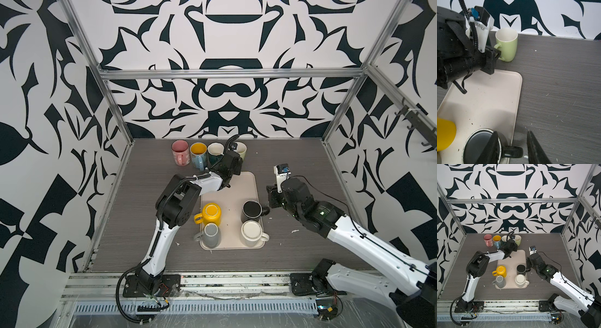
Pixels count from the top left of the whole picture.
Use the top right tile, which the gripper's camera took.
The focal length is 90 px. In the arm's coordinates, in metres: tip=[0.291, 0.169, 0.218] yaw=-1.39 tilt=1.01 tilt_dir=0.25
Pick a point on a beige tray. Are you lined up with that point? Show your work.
Beige tray: at (487, 99)
Spot straight below the gripper: (520, 139)
Gap right in the picture ≈ -0.114 m
Gap up in the picture ≈ 0.120 m
Picture right, in the arm's axes = (cos(yaw), sin(yaw)) = (cos(-1.39), sin(-1.39)) = (0.180, -0.984)
Picture up, in the arm's axes = (-sin(yaw), cos(yaw)) = (0.984, 0.180)
Move = gap right * picture right + gap up * picture up = -0.114 * (0.180, -0.984) + 0.120 * (0.984, 0.180) = (0.098, 0.134) m
Target = tip + move = (0.291, 0.169) + (0.098, 0.134) = (0.389, 0.303) m
Distance to move = sqrt(0.098^2 + 0.134^2) = 0.166 m
Lined up (within 0.02 m)? 0.166 >= 0.02, so no
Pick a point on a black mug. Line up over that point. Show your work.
Black mug: at (480, 146)
Spot straight below the gripper: (520, 139)
Gap right in the picture ≈ -0.078 m
Gap up in the picture ≈ -0.013 m
Picture right, in the arm's axes = (cos(yaw), sin(yaw)) = (cos(-1.39), sin(-1.39)) = (0.180, -0.984)
Picture up, in the arm's axes = (-sin(yaw), cos(yaw)) = (0.984, 0.180)
Move = gap right * picture right + gap up * picture up = -0.078 * (0.180, -0.984) + (-0.013) * (0.984, 0.180) = (-0.027, 0.074) m
Target = tip + move = (0.291, 0.169) + (-0.027, 0.074) = (0.264, 0.243) m
Distance to move = sqrt((-0.027)^2 + 0.074^2) = 0.079 m
Lined up to begin with (within 0.02 m)? 0.079 >= 0.02, so no
